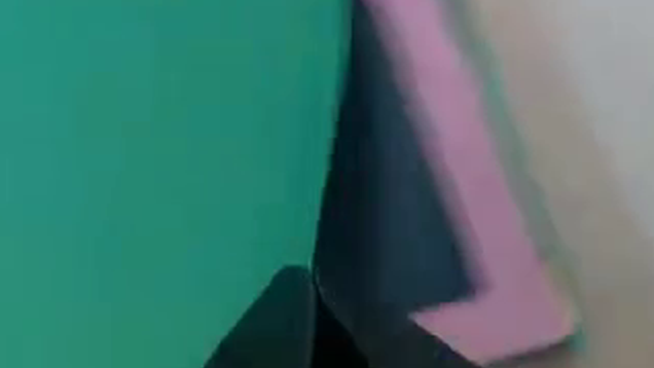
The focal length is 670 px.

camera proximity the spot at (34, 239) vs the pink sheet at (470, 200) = The pink sheet at (470, 200)
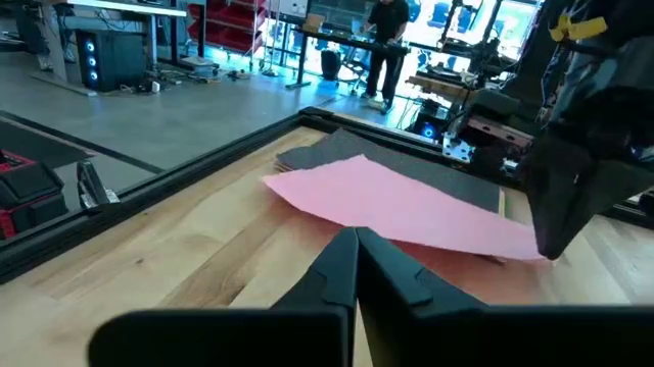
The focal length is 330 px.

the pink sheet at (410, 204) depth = 44 centimetres
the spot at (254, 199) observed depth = 38 centimetres
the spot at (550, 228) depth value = 23 centimetres
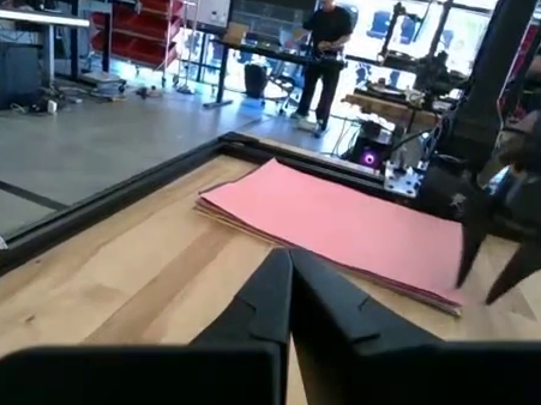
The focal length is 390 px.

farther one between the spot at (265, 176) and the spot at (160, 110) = The spot at (160, 110)
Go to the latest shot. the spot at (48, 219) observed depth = 34 centimetres
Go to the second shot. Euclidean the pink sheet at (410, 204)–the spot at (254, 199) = 20 centimetres
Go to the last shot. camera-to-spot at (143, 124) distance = 342 centimetres
